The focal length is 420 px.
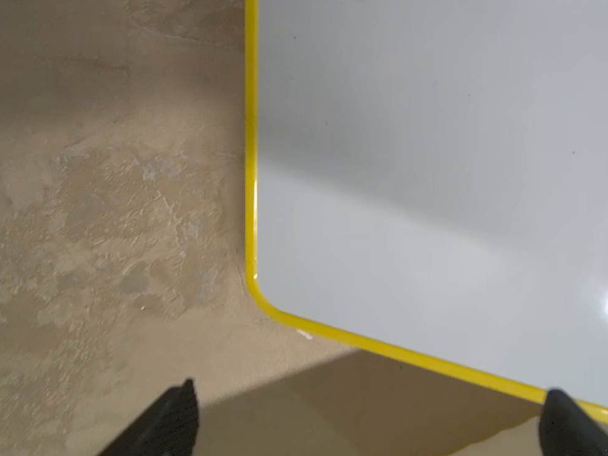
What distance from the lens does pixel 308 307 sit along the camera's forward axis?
0.184 meters

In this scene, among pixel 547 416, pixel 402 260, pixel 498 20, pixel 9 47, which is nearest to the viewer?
pixel 547 416

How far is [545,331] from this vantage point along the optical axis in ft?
0.467

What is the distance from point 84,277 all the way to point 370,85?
160 millimetres

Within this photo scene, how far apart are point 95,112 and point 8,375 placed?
117mm

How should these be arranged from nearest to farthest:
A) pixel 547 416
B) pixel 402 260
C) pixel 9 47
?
pixel 547 416
pixel 402 260
pixel 9 47

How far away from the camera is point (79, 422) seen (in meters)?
0.222

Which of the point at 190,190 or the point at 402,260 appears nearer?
the point at 402,260

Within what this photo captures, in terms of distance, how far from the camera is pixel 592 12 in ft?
0.356

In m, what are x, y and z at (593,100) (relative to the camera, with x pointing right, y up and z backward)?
(0.092, 0.038, -0.115)

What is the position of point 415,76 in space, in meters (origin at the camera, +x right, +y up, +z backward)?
(0.039, 0.050, -0.137)

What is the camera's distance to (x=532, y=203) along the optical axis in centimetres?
13.2

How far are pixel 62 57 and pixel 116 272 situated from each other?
0.324ft

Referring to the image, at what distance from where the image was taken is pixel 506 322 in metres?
0.148

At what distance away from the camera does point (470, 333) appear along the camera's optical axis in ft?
0.507

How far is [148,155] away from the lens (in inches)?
8.54

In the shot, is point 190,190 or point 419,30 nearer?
point 419,30

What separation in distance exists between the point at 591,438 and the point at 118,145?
0.213 metres

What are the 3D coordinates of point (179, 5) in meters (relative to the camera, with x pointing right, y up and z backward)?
(-0.062, 0.107, -0.213)

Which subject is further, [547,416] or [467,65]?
[467,65]

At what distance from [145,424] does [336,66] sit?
0.115m

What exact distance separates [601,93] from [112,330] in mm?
226

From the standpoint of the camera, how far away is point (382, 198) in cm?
15.5
